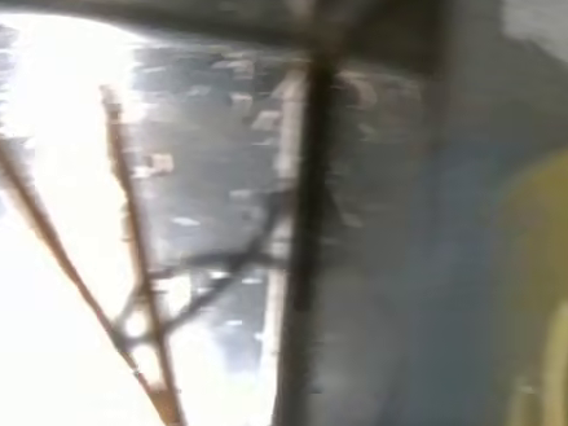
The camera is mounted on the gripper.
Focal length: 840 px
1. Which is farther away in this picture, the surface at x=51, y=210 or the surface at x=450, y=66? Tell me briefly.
the surface at x=51, y=210
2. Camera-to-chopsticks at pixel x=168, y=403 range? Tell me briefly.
Somewhere near 18.5 inches.
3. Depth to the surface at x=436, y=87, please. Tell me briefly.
Estimated at 11.3 inches.
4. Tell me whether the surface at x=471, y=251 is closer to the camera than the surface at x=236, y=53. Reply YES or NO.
YES
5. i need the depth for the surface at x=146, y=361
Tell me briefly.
Somewhere near 18.5 inches.
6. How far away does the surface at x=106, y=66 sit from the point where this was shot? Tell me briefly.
Roughly 18.5 inches.
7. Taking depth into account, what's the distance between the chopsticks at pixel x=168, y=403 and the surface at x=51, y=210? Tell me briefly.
Roughly 4.6 inches in a straight line.
